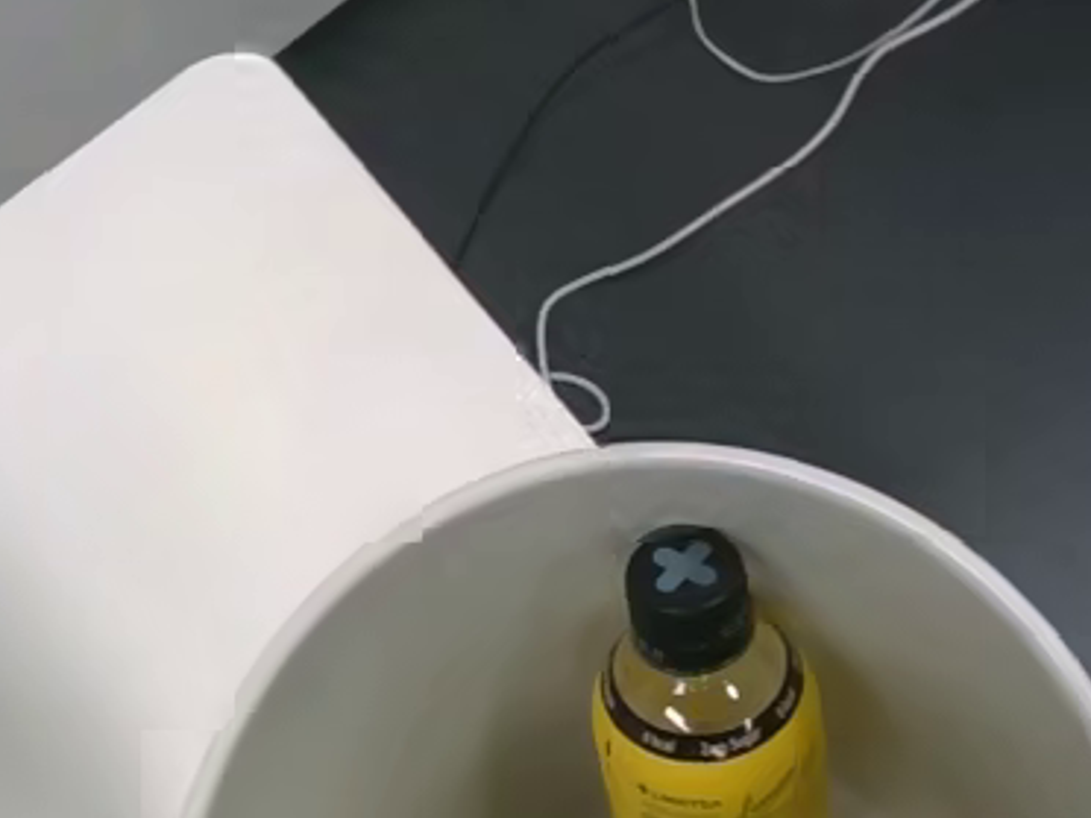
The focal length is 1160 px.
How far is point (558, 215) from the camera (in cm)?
147.1
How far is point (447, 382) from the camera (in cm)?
56.4
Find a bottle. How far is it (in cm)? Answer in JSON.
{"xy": [711, 754], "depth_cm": 29.4}
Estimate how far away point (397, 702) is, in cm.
31.6
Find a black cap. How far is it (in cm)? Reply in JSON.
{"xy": [681, 596], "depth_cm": 27.6}
